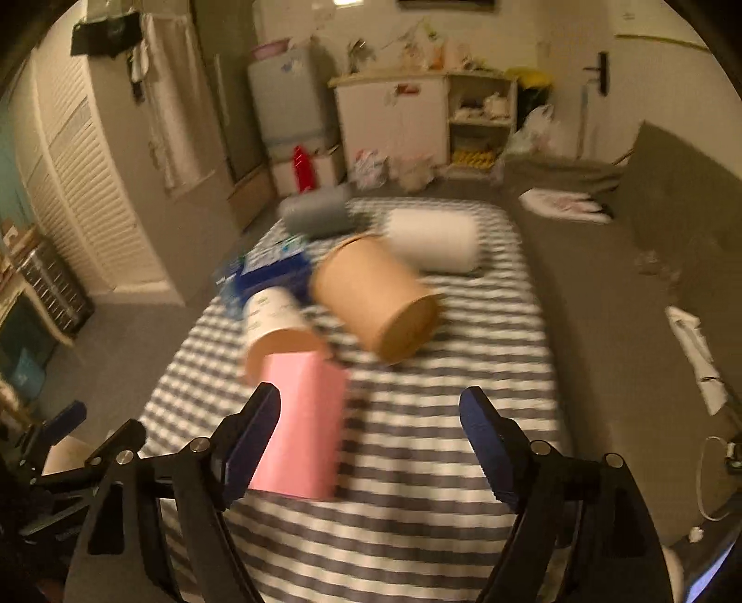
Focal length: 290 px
- required jaw opening for the brown paper cup located at [382, 302]: 6.9 cm
- the brown paper cup located at [382, 302] maximum length: 11.4 cm
- measured depth of the brown paper cup located at [382, 302]: 20.6 cm
